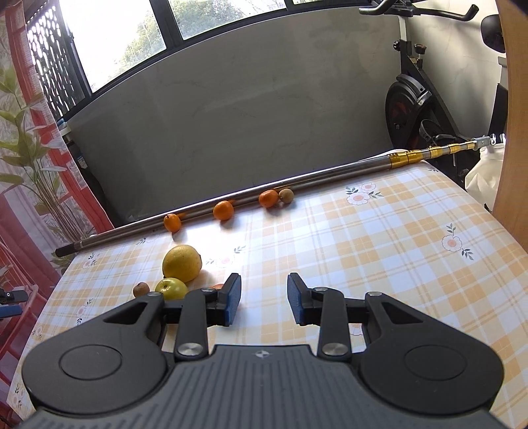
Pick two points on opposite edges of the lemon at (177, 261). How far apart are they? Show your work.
True size ≈ 5.4 cm
Edge pixels: (164, 257), (201, 268)
Size in the image = √((201 − 164)² + (268 − 257)²) = 39 px
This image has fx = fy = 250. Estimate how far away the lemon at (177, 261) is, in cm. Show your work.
Distance = focal length × true size ÷ size in the image = 250 × 5.4 ÷ 39 = 34.6 cm
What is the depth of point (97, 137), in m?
1.310
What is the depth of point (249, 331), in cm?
25.4
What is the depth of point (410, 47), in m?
0.703
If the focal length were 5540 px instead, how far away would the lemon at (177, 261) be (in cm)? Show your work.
Distance = focal length × true size ÷ size in the image = 5540 × 5.4 ÷ 39 = 767.1 cm
